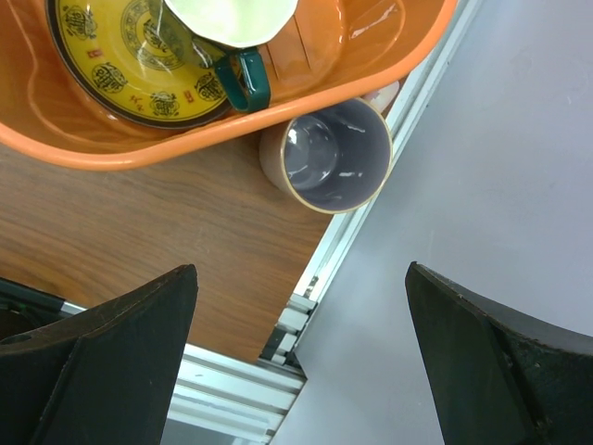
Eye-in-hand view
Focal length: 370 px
In image terms, is the patterned plate at x=109, y=45 left of the end effector? Answer yes or no. Answer: yes
Looking down the gripper's axis, how far ahead of the tips is the cup at x=326, y=157? Use centimeters. Leave out the unit. Answer: 21.0
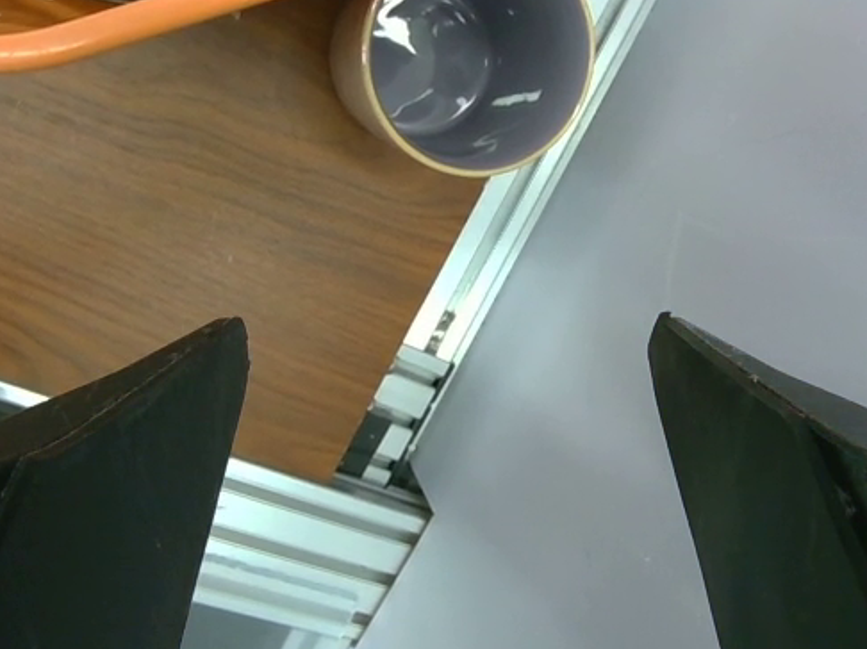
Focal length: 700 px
Looking down the gripper's axis, how far ahead of the tips is the cup at x=464, y=54? Use centimeters. Leave out the unit. Answer: 21.6
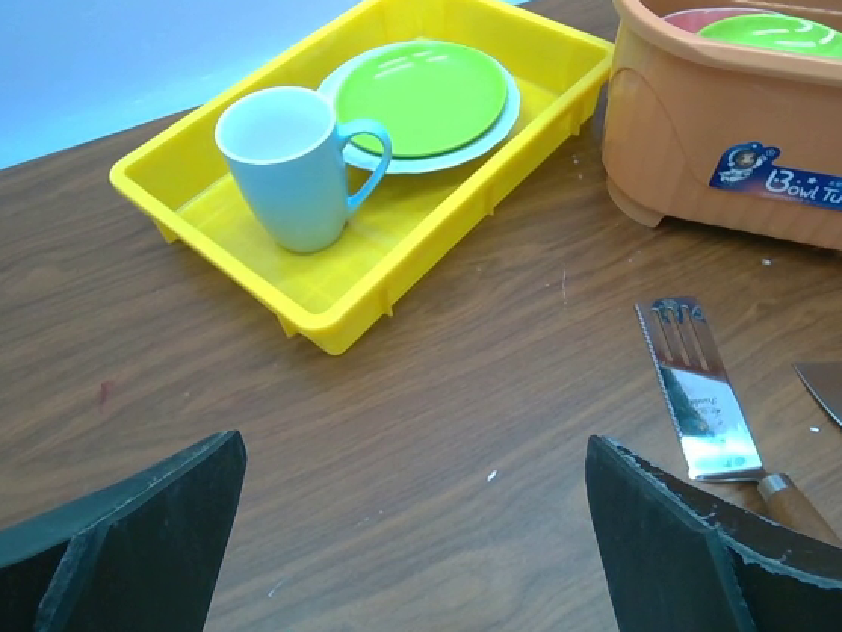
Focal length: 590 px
Looking down the gripper's axis, how far ahead of the tips is the mug at x=281, y=141? Use centimeters. Leave out the unit. Answer: 31.6
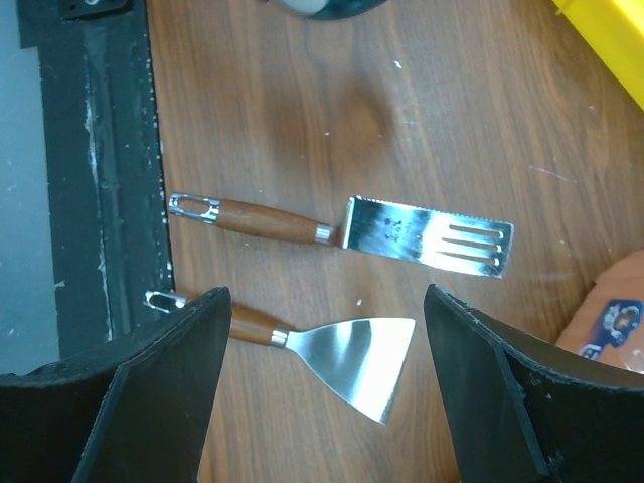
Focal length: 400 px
Looking down the gripper's axis, how far ahead of the tips is the slotted spatula at x=453, y=242? Use centimeters. Leave out the unit. Answer: 13.4
